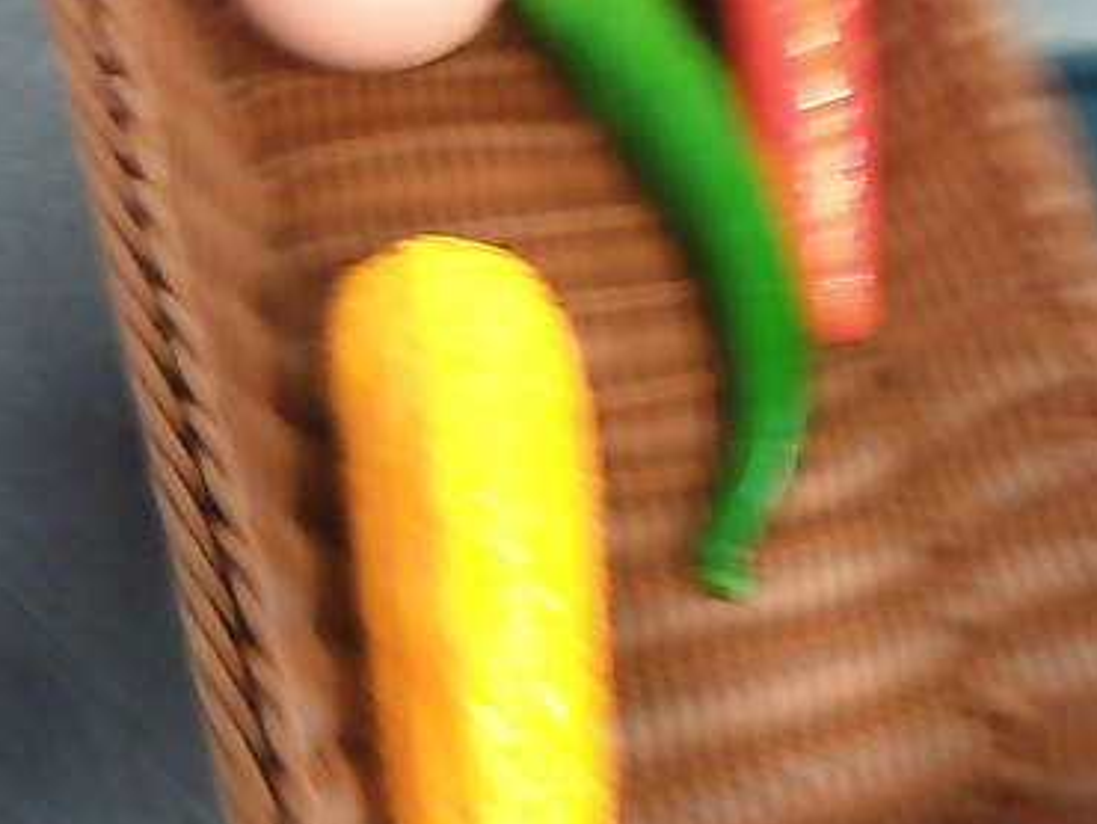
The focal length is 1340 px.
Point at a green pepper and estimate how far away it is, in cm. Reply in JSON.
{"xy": [597, 1], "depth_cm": 29.7}
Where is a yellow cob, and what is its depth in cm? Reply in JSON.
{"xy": [458, 383], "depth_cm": 24.2}
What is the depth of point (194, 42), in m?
0.285
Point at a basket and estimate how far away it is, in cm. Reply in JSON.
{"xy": [1018, 623], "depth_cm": 28.7}
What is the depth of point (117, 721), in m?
0.264
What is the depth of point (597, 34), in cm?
29.7
